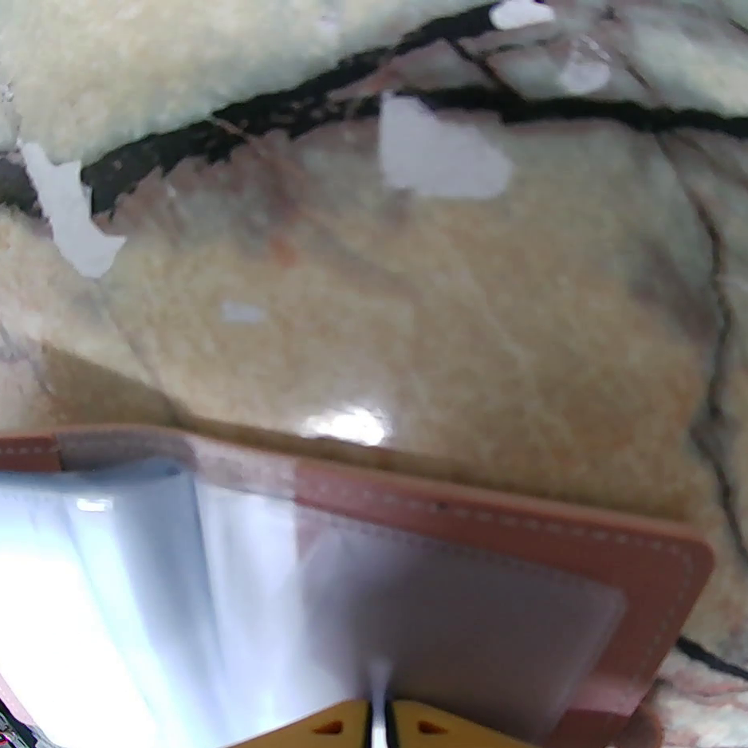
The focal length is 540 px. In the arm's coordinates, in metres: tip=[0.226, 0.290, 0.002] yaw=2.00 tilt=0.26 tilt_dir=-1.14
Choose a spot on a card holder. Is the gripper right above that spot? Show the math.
Card holder: pixel (653, 565)
Where the gripper would land: (398, 676)
Error right in the picture ~ 0.035 m
Error up in the picture ~ 0.039 m
Picture right, in the arm's axes = (cos(yaw), sin(yaw)) = (cos(2.00), sin(2.00)) = (-0.416, 0.909)
Picture up, in the arm's axes = (-sin(yaw), cos(yaw)) = (-0.909, -0.416)
Move = error right * picture right + error up * picture up = 0.035 * (-0.416, 0.909) + 0.039 * (-0.909, -0.416) = (-0.050, 0.016) m
New position = tip + move = (0.226, 0.290) + (-0.050, 0.016) = (0.176, 0.306) m
Length of the move = sqrt((-0.050)**2 + 0.016**2) = 0.052 m
Lined up (within 0.02 m)? 0.052 >= 0.02, so no
